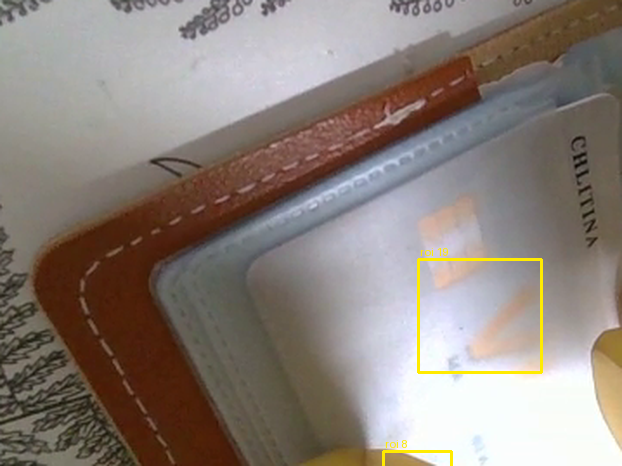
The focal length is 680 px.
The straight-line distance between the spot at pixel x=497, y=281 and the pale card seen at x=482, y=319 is 0.006 m.
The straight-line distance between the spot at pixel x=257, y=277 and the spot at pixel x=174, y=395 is 0.018 m.
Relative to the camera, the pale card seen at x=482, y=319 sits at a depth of 0.094 m.
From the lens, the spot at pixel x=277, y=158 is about 0.079 m away.
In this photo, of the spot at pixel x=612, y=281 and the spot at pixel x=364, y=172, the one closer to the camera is the spot at pixel x=364, y=172.
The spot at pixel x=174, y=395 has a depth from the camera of 0.082 m.
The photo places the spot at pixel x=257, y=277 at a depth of 0.079 m.
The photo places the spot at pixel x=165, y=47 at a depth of 0.073 m.
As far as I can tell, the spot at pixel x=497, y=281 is 0.093 m from the camera.
